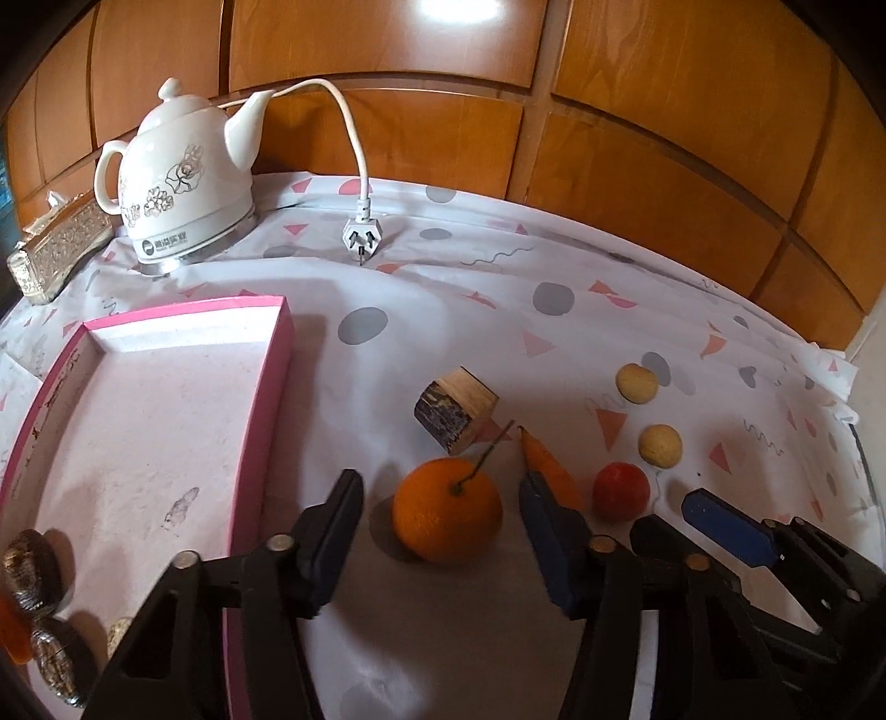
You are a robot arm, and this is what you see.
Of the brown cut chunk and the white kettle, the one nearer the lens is the brown cut chunk.
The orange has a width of 3.9 cm.
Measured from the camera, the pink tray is 13.6 cm away.
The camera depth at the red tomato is 13.4 cm.
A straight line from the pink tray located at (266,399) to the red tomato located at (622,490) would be 16.5 cm long.
